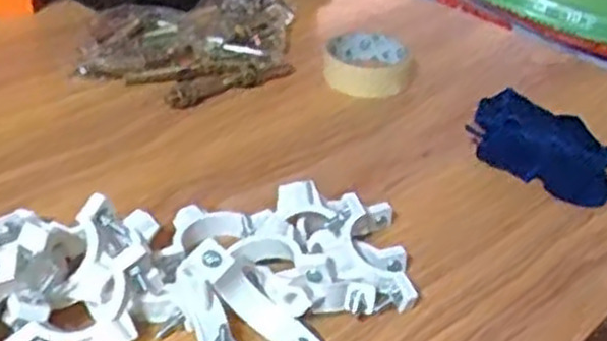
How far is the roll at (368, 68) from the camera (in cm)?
76.7
